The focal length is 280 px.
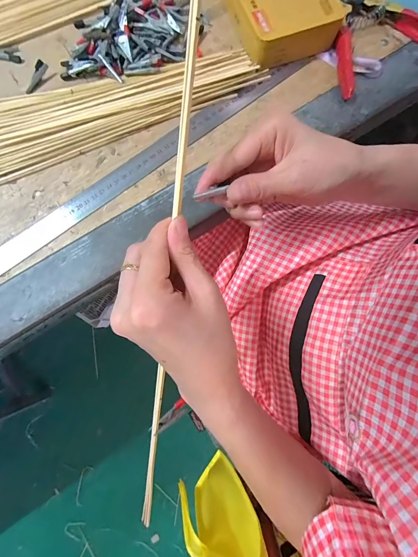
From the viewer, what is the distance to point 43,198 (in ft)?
1.00

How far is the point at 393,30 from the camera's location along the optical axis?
0.32m

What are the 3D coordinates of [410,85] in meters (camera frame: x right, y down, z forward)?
(0.238, -0.232, 0.313)

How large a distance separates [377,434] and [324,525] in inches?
2.76

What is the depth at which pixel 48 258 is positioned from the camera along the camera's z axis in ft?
0.96

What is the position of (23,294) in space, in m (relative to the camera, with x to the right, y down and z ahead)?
(-0.192, 0.012, 0.288)

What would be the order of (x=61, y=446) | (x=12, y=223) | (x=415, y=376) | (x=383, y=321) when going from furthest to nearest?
(x=61, y=446), (x=12, y=223), (x=383, y=321), (x=415, y=376)

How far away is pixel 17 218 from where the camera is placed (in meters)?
0.30

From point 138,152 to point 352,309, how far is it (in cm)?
28.8

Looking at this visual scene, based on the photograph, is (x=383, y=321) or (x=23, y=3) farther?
(x=23, y=3)

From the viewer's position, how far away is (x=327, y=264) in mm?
329

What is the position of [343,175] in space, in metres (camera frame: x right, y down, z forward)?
(0.100, -0.080, 0.204)

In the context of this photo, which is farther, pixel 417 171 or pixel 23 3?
pixel 23 3

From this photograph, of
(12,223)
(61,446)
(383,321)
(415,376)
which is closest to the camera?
(415,376)

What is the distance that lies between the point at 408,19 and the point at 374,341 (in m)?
0.38

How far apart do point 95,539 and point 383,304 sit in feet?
3.39

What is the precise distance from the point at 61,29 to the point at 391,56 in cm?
41.4

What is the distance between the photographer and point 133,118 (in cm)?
31.3

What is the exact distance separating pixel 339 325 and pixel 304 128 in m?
0.19

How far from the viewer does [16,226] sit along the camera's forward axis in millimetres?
301

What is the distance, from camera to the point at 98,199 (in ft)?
1.00

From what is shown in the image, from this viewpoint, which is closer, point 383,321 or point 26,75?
point 383,321

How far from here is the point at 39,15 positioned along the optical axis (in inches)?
13.07
